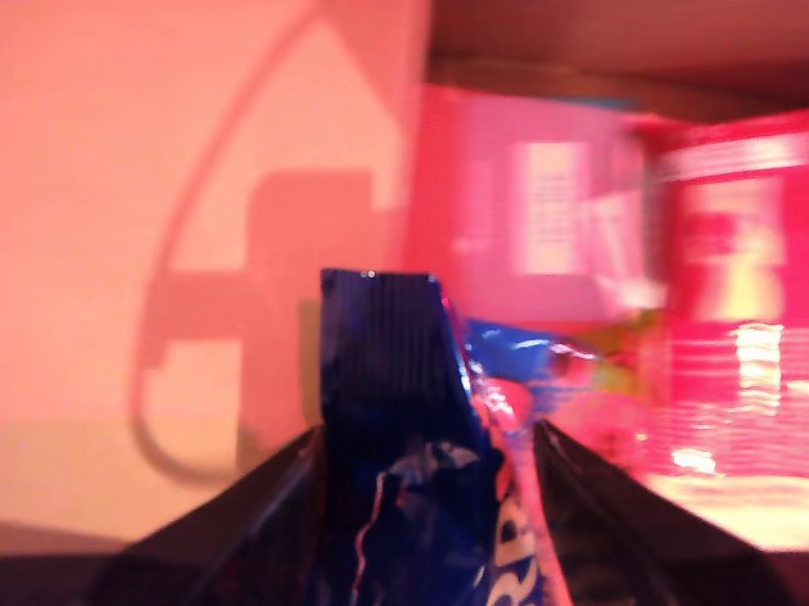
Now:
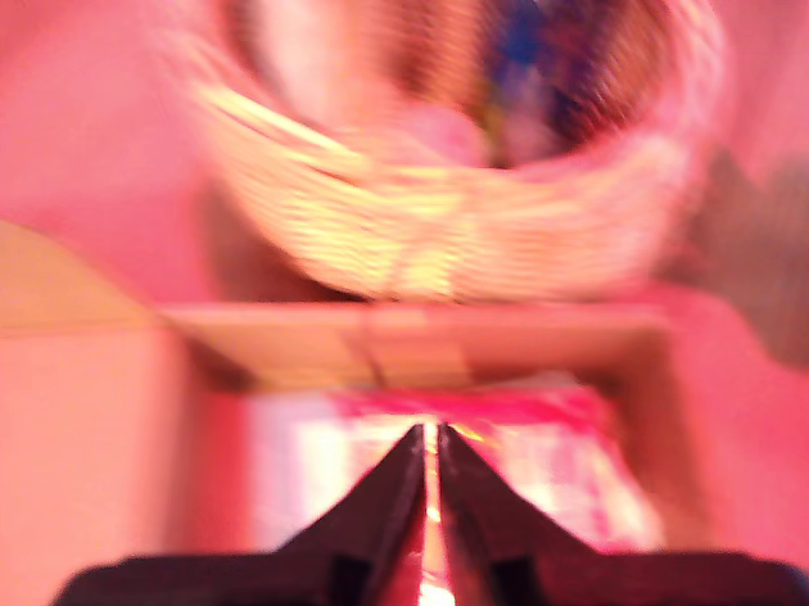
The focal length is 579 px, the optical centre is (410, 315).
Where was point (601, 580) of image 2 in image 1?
on the gripper
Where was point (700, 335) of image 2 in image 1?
out of view
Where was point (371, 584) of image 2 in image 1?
on the gripper
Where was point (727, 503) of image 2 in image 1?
out of view
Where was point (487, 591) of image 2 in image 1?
on the gripper
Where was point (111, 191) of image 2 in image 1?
out of view
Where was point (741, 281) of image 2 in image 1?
out of view
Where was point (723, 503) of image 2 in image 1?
out of view
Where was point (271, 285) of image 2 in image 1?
out of view
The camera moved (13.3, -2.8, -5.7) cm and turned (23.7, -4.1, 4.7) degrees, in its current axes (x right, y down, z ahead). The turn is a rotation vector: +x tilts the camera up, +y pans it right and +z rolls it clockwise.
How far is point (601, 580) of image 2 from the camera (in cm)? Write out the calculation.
Same point in image 1: it moves with the camera, so can't triangulate
Estimated depth ≈ 5.4 cm
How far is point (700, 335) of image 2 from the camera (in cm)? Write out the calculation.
Same point in image 1: out of view, so can't triangulate
Estimated depth ≈ 30.0 cm
